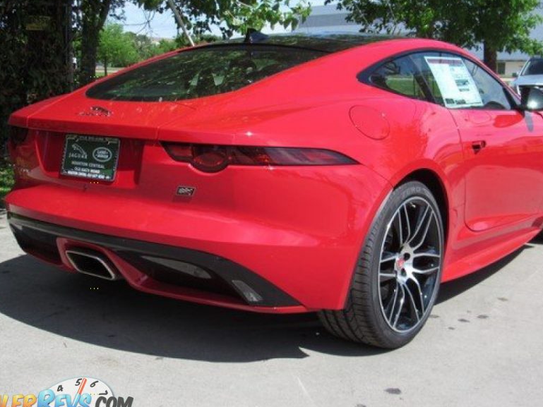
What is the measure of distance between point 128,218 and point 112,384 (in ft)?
2.30

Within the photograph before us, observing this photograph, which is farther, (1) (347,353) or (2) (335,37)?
(2) (335,37)

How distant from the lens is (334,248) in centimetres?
305

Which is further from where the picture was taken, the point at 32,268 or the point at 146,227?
the point at 32,268

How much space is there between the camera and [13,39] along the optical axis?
29.0 feet

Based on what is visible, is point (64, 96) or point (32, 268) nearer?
point (64, 96)

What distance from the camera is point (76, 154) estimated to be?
337 centimetres

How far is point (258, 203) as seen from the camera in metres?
2.96

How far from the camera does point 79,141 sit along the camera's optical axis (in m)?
3.36

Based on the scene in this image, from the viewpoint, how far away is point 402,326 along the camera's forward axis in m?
3.54

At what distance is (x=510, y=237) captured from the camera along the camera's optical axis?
4623 mm

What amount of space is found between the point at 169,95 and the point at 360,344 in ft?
4.99

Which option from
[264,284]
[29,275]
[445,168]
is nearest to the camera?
[264,284]

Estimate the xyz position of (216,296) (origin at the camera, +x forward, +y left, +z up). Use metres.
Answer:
(3.14, 0.24, -0.40)

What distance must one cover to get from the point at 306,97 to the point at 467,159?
3.63 feet

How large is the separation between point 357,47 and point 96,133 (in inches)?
56.8

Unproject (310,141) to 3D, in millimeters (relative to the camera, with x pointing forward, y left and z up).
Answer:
(3031, -163, 261)

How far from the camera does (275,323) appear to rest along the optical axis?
3.81 meters

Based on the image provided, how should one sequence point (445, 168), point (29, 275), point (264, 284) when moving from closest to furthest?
point (264, 284) → point (445, 168) → point (29, 275)

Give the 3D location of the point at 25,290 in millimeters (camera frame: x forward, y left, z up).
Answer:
(4300, 1450, -511)

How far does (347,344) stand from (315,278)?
66 centimetres

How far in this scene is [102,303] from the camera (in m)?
4.07

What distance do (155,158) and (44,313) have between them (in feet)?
4.47
